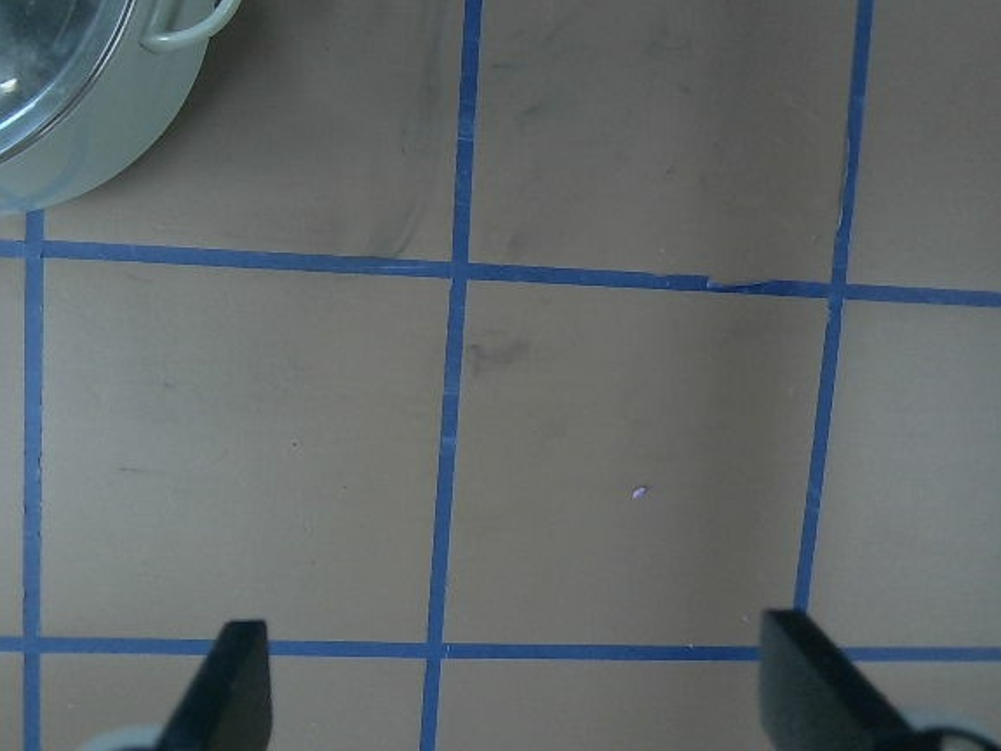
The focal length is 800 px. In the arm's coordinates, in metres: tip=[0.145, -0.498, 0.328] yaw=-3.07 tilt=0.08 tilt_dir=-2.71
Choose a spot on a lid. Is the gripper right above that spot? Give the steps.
Lid: at (9, 6)
Going straight down, the gripper lands at: (428, 395)
Offset right in the picture ≈ -0.199 m
Offset up in the picture ≈ 0.202 m
Picture right, in the arm's axes = (cos(yaw), sin(yaw)) = (cos(-3.07), sin(-3.07)) = (-0.997, -0.072)
Picture up, in the arm's axes = (-sin(yaw), cos(yaw)) = (0.072, -0.997)
Move = offset right * picture right + offset up * picture up = -0.199 * (-0.997, -0.072) + 0.202 * (0.072, -0.997) = (0.213, -0.187) m
Target = tip + move = (0.145, -0.498) + (0.213, -0.187) = (0.358, -0.685) m
Distance to move = sqrt(0.213^2 + (-0.187)^2) = 0.283 m
Lined up (within 0.02 m)? 0.283 >= 0.02, so no
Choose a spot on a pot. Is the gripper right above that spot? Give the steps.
Pot: at (47, 35)
Going straight down, the gripper lands at: (428, 395)
Offset right in the picture ≈ -0.182 m
Offset up in the picture ≈ 0.188 m
Picture right, in the arm's axes = (cos(yaw), sin(yaw)) = (cos(-3.07), sin(-3.07)) = (-0.997, -0.072)
Picture up, in the arm's axes = (-sin(yaw), cos(yaw)) = (0.072, -0.997)
Move = offset right * picture right + offset up * picture up = -0.182 * (-0.997, -0.072) + 0.188 * (0.072, -0.997) = (0.195, -0.174) m
Target = tip + move = (0.145, -0.498) + (0.195, -0.174) = (0.340, -0.672) m
Distance to move = sqrt(0.195^2 + (-0.174)^2) = 0.261 m
Lined up (within 0.02 m)? 0.261 >= 0.02, so no
